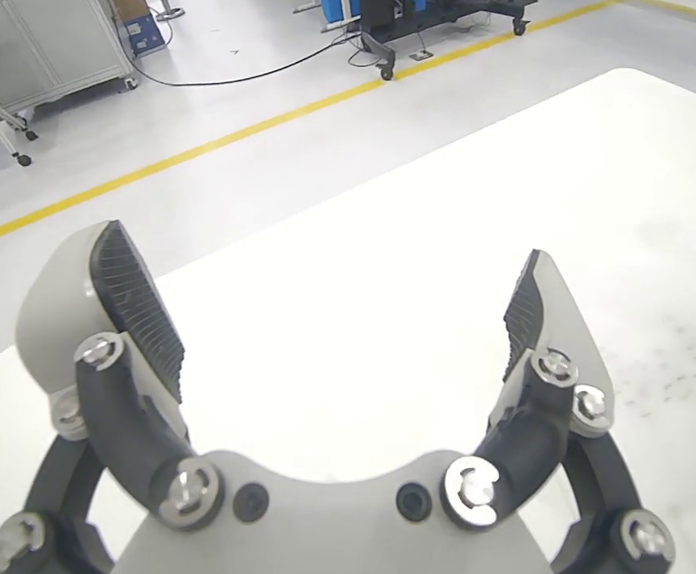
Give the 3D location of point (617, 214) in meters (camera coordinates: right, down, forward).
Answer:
(0.295, -0.078, 0.411)

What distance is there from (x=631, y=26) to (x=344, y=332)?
285.0 cm

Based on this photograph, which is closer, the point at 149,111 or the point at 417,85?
the point at 417,85

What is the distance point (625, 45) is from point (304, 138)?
6.092 feet

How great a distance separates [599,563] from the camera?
2.76 inches

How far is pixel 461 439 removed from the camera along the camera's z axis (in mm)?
309

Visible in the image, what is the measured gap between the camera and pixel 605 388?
0.281 feet

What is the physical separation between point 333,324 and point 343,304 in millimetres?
24

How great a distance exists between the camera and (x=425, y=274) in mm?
401

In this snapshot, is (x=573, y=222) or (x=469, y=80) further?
(x=469, y=80)

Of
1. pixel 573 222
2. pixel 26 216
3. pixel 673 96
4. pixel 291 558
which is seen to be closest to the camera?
pixel 291 558

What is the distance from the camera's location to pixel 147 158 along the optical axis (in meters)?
1.92

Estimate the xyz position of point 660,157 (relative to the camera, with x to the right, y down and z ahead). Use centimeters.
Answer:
(39.0, -15.9, 45.3)

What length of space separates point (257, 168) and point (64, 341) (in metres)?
1.78

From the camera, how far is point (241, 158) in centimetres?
179.2

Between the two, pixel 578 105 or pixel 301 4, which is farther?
pixel 301 4

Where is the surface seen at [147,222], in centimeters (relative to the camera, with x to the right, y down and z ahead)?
(-85.9, -27.3, 160.6)

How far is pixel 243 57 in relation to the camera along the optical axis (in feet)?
8.46

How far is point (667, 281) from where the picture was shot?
0.36 m

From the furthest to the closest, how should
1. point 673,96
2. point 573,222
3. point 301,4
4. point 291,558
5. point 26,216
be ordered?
point 301,4 → point 26,216 → point 673,96 → point 573,222 → point 291,558

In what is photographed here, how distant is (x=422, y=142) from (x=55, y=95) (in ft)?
8.30

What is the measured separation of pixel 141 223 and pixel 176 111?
3.257ft

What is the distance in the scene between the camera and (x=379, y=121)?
182.3 centimetres
